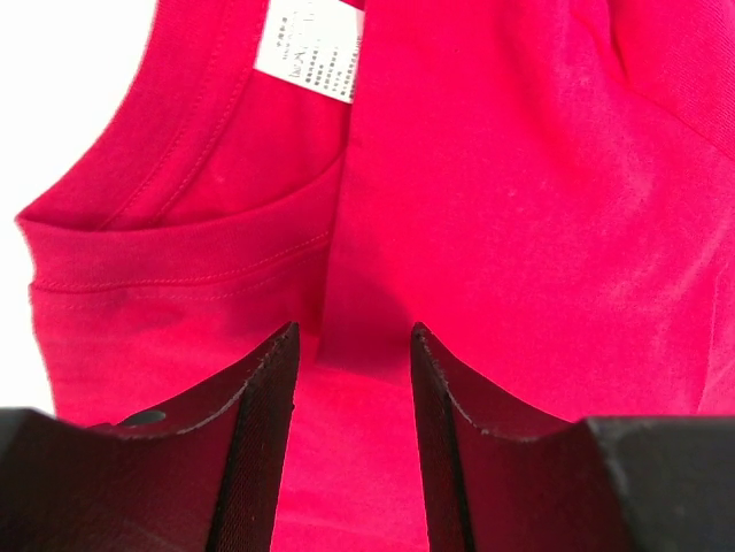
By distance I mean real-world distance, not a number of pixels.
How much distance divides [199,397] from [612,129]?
0.144 m

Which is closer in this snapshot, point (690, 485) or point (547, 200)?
point (690, 485)

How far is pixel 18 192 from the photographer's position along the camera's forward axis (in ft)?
0.440

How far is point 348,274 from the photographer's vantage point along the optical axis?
0.154m

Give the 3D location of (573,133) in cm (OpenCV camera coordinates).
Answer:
(6.3, -4.6, 14.2)

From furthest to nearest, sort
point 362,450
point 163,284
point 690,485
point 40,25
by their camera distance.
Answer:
point 362,450, point 163,284, point 40,25, point 690,485

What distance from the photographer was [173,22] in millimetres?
120

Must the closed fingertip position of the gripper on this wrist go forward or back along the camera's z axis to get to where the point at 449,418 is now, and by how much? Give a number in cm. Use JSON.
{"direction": "back", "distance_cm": 6.2}

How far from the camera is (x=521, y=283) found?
0.542ft

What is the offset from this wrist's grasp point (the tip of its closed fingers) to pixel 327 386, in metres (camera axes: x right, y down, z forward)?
(-0.010, 0.018, 0.028)

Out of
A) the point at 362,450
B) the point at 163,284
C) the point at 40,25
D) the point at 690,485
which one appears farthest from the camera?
the point at 362,450

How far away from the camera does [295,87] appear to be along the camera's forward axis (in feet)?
0.431

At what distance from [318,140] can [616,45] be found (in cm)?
9.5

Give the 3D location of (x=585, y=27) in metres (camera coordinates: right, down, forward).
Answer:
(0.062, -0.074, 0.131)

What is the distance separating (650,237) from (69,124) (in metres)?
0.195

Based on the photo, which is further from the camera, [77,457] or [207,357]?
[207,357]

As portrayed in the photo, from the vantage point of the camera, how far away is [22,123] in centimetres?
12.7

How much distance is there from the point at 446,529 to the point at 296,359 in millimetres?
76

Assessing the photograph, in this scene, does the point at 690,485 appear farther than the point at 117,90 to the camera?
No

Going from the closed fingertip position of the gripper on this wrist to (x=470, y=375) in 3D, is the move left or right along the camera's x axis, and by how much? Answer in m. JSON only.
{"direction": "right", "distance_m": 0.030}

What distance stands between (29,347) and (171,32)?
0.117 m

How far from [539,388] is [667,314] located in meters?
0.060

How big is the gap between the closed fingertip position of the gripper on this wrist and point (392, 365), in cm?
2.9

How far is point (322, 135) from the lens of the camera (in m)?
0.138

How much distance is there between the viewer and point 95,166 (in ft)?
0.435

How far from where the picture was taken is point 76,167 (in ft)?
0.433

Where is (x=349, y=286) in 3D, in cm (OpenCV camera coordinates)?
(-0.9, 0.3, 15.6)
